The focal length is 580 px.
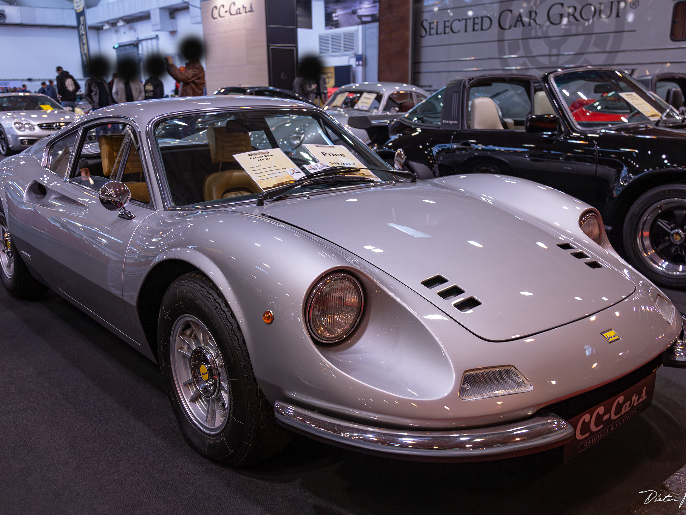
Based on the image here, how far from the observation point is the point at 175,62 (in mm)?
26095

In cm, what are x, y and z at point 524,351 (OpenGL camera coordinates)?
(48, -25, -152)

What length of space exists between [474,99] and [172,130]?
2868 millimetres

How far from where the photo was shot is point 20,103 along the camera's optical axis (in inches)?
444

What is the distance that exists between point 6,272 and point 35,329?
0.71m

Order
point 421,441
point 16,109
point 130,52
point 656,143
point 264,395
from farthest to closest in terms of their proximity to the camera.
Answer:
1. point 130,52
2. point 16,109
3. point 656,143
4. point 264,395
5. point 421,441

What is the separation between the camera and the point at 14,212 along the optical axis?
9.94 feet

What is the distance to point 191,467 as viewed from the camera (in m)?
1.93

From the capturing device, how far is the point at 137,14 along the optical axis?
1102 inches

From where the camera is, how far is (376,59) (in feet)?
46.2

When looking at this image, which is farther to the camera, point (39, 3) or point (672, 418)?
point (39, 3)

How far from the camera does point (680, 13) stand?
22.6 ft

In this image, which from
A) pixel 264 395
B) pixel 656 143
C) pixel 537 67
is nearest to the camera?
pixel 264 395

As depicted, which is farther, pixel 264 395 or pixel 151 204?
pixel 151 204

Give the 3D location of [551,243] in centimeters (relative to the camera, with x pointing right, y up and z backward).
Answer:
(75, 5, -208)

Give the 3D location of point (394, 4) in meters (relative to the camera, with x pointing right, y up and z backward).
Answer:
(0.92, 4.48, -10.21)

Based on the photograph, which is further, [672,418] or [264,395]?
[672,418]

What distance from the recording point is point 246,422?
67.3 inches

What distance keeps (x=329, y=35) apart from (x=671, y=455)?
62.4 feet

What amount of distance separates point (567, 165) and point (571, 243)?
1990 millimetres

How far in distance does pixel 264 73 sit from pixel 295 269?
43.5 feet

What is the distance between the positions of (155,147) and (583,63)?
741cm

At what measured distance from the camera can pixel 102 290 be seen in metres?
2.33
